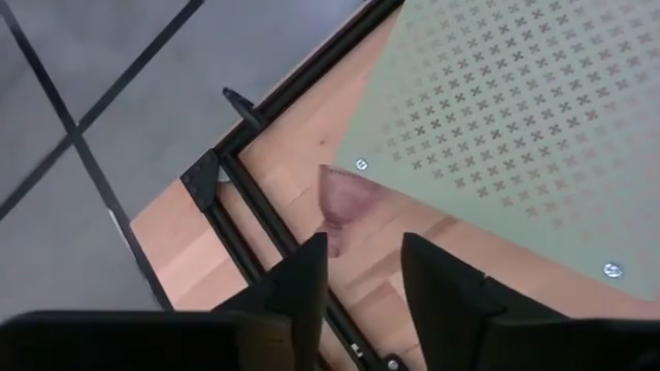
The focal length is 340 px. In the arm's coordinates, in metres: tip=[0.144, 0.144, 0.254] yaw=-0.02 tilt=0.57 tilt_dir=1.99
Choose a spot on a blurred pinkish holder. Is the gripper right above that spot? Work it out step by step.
Blurred pinkish holder: at (340, 204)
Spot straight below the gripper: (399, 245)
Offset right in the picture: about -0.078 m
Offset up in the picture: about 0.048 m
Picture right, in the arm's axes = (cos(yaw), sin(yaw)) = (cos(-0.02), sin(-0.02)) = (1.000, -0.020)
Picture up, in the arm's axes = (-sin(yaw), cos(yaw)) = (0.020, 1.000)
Move = offset right * picture right + offset up * picture up = -0.078 * (1.000, -0.020) + 0.048 * (0.020, 1.000) = (-0.077, 0.050) m
New position = tip + move = (0.144, 0.144) + (-0.077, 0.050) = (0.067, 0.194) m
Length of the move = sqrt((-0.077)^2 + 0.050^2) = 0.092 m
Lined up (within 0.02 m)? 0.092 >= 0.02, so no
